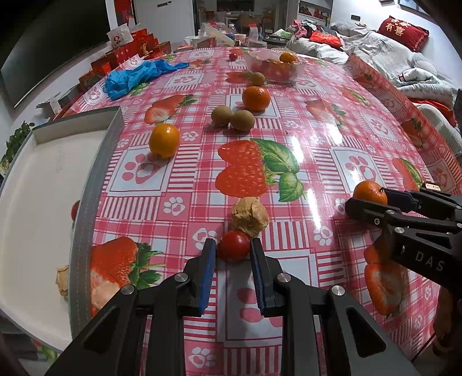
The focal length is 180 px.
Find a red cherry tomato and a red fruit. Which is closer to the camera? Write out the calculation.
Red cherry tomato: at (233, 247), depth ≈ 11.7 cm
Red fruit: at (241, 182), depth ≈ 16.2 cm
Depths: 11.7 < 16.2
Closer: red cherry tomato
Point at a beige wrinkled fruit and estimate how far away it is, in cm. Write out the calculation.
Pixel: (249, 216)
Endpoints: (233, 206), (267, 225)
Apparent span = √((267 − 233)² + (225 − 206)²) = 39 px
Real span ≈ 2.8 cm
Distance from the camera = focal length × real span ÷ apparent span = 180 × 2.8 ÷ 39 = 12.9 cm
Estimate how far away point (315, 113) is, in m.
0.231
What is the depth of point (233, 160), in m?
0.176
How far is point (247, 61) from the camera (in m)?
0.269
